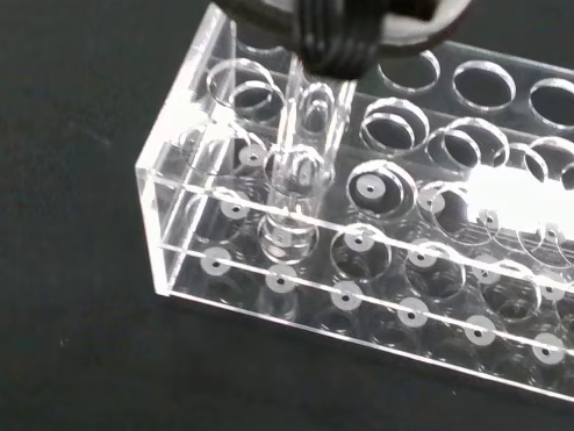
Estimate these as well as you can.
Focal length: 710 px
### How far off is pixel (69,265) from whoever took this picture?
About 256 mm.

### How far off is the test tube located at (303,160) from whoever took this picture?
About 199 mm.

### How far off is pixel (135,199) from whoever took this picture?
About 273 mm.

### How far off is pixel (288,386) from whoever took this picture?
About 240 mm.

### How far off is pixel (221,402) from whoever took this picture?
About 235 mm.

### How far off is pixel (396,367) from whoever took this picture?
About 246 mm.

